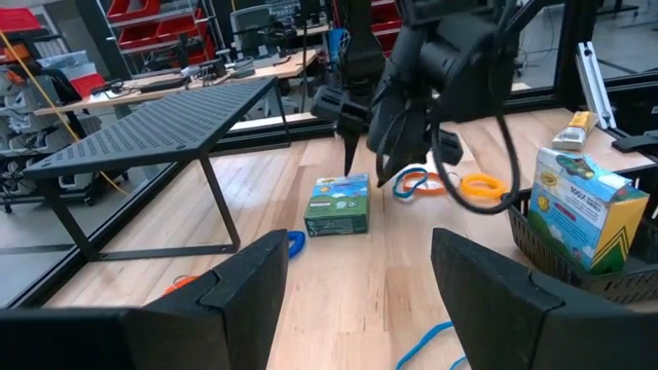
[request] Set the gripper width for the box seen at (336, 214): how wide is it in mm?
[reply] 73mm
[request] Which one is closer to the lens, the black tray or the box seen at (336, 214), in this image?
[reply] the black tray
